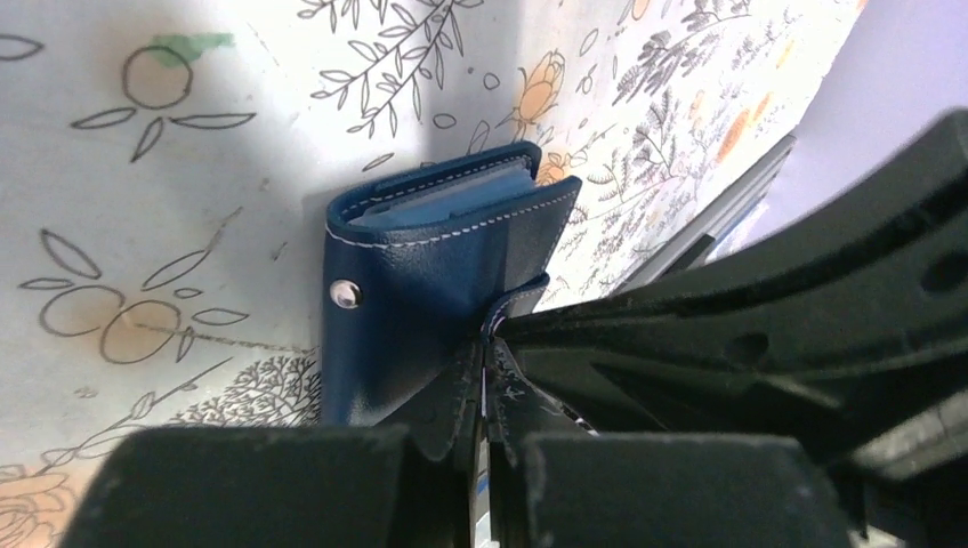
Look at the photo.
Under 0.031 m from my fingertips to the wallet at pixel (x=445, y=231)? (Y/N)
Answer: N.
